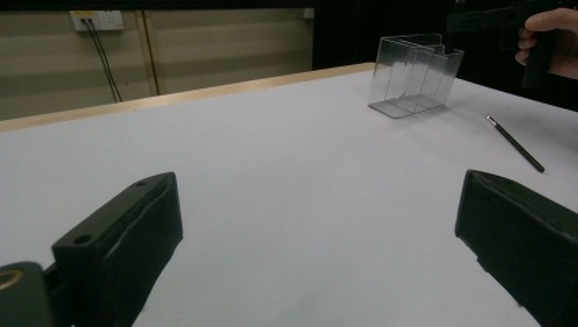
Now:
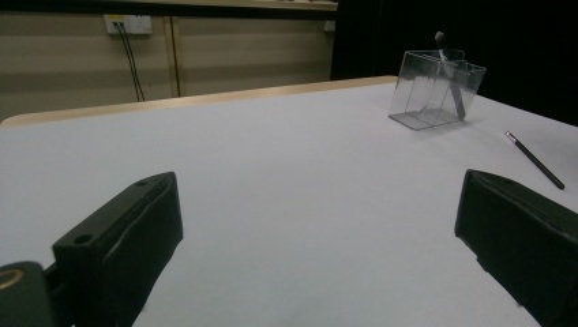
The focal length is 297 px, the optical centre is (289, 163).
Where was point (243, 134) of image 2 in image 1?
[216, 133]
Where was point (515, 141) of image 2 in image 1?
[496, 124]
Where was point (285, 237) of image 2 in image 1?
[260, 244]
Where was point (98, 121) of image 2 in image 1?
[59, 128]
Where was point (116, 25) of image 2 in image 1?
[84, 21]
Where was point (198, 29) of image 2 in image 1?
[172, 22]
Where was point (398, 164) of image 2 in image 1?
[378, 155]
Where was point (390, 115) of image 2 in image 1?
[369, 104]
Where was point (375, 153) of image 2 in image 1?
[355, 145]
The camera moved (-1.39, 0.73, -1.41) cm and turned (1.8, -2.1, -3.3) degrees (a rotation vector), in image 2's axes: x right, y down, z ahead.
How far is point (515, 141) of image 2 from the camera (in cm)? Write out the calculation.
Match in image 1: (496, 124)
Lens distortion: small
With the camera's turn undone = (496, 124) rotated by (-1.8, 2.1, 3.3) degrees = (514, 145)
Disparity in y = 145 - 141 = 4 px, too small to triangulate
Depth by eye ≈ 42.7 cm
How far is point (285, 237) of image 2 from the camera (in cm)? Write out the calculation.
Match in image 1: (260, 244)
Lens distortion: small
With the camera's turn undone = (260, 244) rotated by (-1.8, 2.1, 3.3) degrees = (266, 252)
Disparity in x = 266 - 285 = -19 px
Pixels from centre = 266 - 289 = -23 px
Depth = (focal length · move right - pixels from centre · move ahead) / disparity = (297 · (-1.39) - (-23) · (-1.41)) / (-19) = (-412.83 - 32.43) / (-19) = -445.26 / (-19) = 23.4 cm
